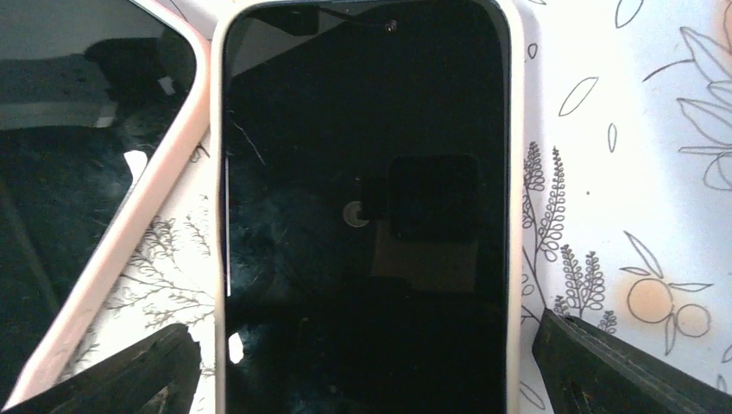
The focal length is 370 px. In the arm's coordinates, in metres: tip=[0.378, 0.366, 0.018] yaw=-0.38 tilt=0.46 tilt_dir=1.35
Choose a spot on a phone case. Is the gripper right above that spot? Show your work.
Phone case: at (49, 358)
Going straight down, the gripper lands at: (375, 342)
Offset right in the image ≈ -0.092 m
Offset up in the image ≈ -0.008 m
Image right, in the arm's axes = (cos(yaw), sin(yaw)) = (cos(-0.38), sin(-0.38)) = (0.929, -0.371)
Image up, in the arm's axes = (-sin(yaw), cos(yaw)) = (0.371, 0.929)
Move = offset right × image right + offset up × image up = -0.092 × (0.929, -0.371) + (-0.008) × (0.371, 0.929) = (-0.088, 0.027) m
Target = tip + move = (0.378, 0.366) + (-0.088, 0.027) = (0.290, 0.393) m
Length of the move = √((-0.088)² + 0.027²) = 0.092 m
Lined up (within 0.02 m)? 0.092 ≥ 0.02, so no
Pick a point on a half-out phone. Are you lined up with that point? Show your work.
Half-out phone: at (367, 94)
Going straight down, the gripper lands at: (375, 342)
Offset right in the image ≈ -0.001 m
Offset up in the image ≈ 0.062 m
Image right, in the arm's axes = (cos(yaw), sin(yaw)) = (cos(-0.38), sin(-0.38)) = (0.929, -0.371)
Image up, in the arm's axes = (-sin(yaw), cos(yaw)) = (0.371, 0.929)
Move = offset right × image right + offset up × image up = -0.001 × (0.929, -0.371) + 0.062 × (0.371, 0.929) = (0.022, 0.058) m
Target = tip + move = (0.378, 0.366) + (0.022, 0.058) = (0.400, 0.424) m
Length of the move = √(0.022² + 0.058²) = 0.062 m
Lined up (within 0.02 m)? 0.062 ≥ 0.02, so no
